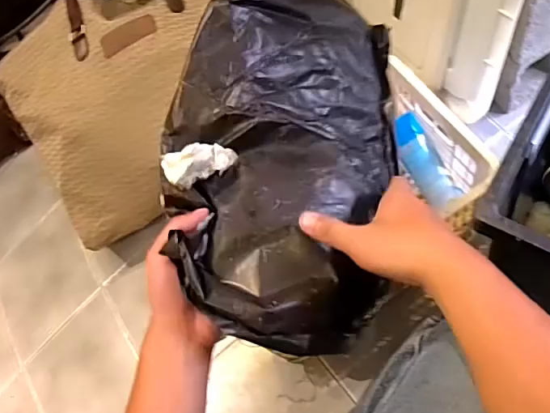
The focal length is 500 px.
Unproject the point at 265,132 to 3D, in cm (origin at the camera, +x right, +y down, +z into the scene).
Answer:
(-1.1, -7.1, 47.8)

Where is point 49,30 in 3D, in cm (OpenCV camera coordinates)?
(-50.4, -37.1, 93.9)

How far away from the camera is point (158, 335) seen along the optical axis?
0.422 m

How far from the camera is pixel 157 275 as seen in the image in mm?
427

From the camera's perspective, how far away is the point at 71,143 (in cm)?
93.7

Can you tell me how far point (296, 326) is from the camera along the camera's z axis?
413mm

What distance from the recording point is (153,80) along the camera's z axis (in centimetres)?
89.5

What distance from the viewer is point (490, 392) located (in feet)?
0.911

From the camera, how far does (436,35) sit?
2.967 feet

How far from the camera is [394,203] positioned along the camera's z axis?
1.306 ft

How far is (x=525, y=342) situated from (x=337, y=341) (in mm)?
192

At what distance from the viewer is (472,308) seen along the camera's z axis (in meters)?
0.299

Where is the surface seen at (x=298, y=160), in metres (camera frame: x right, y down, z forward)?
(0.021, -0.043, 0.476)

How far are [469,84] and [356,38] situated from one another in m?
0.445
